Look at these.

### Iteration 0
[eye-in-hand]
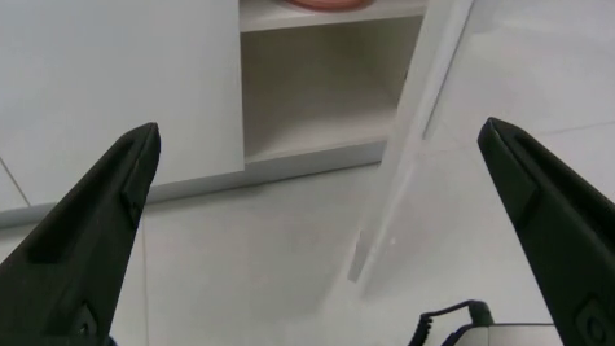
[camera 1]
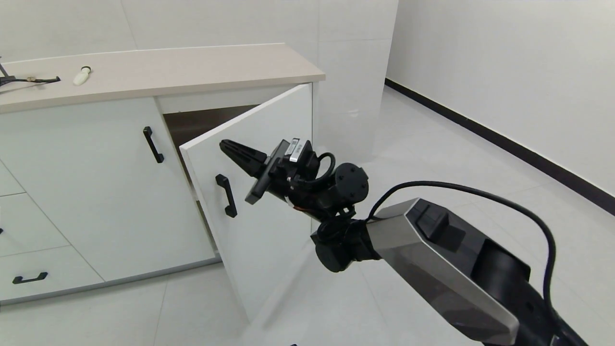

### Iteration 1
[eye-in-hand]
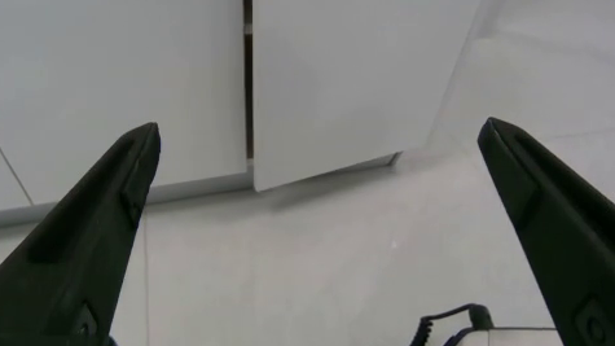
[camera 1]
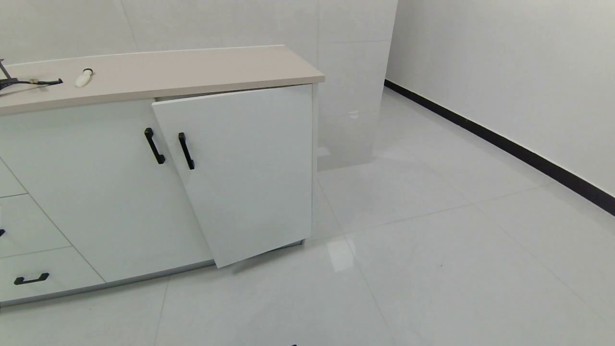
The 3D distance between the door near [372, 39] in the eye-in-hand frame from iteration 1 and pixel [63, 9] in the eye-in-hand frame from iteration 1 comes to 42.8 centimetres.
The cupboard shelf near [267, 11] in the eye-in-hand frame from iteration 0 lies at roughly 57.7 centimetres from the camera.
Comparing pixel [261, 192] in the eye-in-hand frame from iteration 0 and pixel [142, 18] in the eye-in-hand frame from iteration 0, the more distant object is pixel [261, 192] in the eye-in-hand frame from iteration 0.
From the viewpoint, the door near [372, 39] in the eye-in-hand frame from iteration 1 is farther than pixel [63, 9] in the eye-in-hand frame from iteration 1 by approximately 15.8 centimetres.
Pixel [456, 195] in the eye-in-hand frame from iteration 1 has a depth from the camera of 91.4 centimetres.
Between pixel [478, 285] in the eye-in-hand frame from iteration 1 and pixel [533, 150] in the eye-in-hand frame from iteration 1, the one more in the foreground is pixel [533, 150] in the eye-in-hand frame from iteration 1.
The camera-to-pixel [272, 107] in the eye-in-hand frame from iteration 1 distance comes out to 68.6 centimetres.
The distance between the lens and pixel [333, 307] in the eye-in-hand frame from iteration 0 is 72.0 centimetres.
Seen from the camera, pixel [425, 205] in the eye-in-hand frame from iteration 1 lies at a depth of 88.5 centimetres.
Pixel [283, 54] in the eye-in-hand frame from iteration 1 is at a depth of 62.4 centimetres.
